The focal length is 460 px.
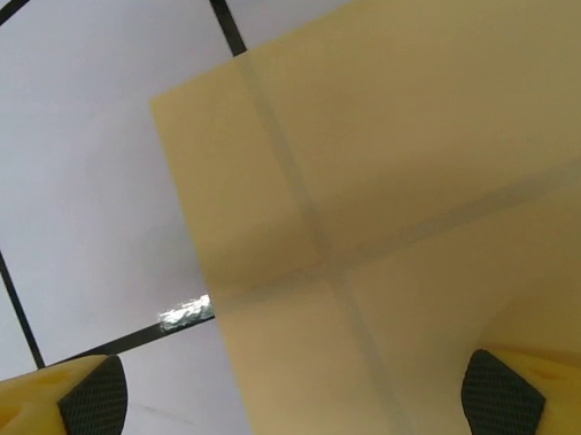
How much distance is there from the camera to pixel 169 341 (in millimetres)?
120

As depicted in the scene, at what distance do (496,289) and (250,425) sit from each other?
68mm

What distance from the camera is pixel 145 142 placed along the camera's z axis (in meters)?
0.115

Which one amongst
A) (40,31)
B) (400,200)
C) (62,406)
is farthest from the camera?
(40,31)

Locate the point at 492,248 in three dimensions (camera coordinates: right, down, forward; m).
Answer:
(0.040, 0.006, 0.090)

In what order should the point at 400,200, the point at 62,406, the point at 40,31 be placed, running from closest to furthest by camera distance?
1. the point at 62,406
2. the point at 400,200
3. the point at 40,31

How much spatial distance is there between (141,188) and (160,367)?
4.8 cm

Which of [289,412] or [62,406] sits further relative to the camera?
[289,412]

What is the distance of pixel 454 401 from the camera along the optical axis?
0.315ft

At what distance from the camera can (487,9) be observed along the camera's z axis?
82mm

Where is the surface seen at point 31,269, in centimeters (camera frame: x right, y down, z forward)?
(-7.8, 1.5, 13.5)

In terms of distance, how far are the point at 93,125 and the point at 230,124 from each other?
0.042 meters

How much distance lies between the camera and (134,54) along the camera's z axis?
0.372 feet

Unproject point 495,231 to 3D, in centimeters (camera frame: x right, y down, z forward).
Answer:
(4.0, 0.3, 8.9)

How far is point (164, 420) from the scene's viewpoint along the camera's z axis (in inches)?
4.85

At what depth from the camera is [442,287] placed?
94 mm

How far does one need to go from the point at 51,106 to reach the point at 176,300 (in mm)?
65

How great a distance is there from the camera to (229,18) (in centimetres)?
10.3

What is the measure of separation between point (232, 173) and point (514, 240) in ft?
0.204

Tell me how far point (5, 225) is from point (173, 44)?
0.259 feet

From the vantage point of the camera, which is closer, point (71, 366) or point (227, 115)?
point (71, 366)

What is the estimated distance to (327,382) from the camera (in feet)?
0.347

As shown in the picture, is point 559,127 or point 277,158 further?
point 277,158
